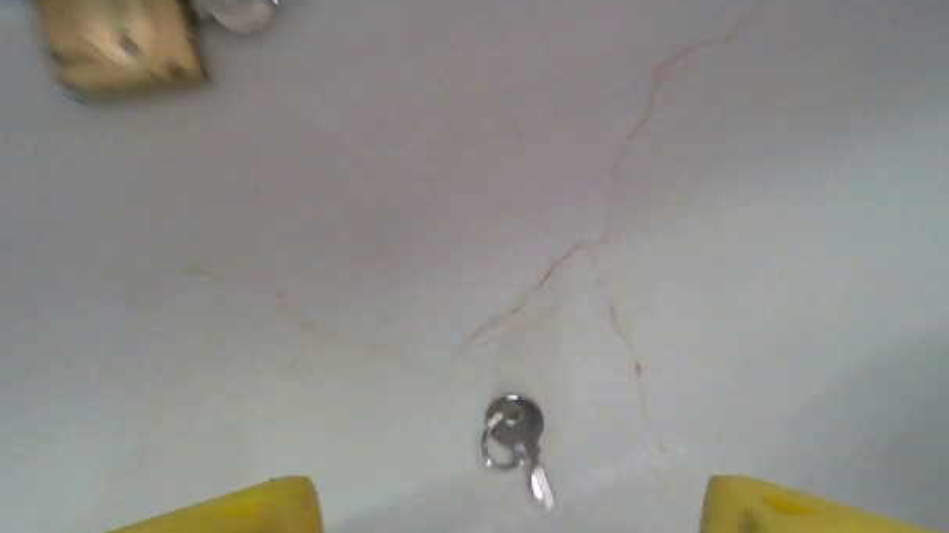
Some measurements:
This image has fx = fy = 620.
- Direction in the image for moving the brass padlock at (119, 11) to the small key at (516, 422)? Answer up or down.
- down
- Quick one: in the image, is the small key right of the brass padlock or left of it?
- right
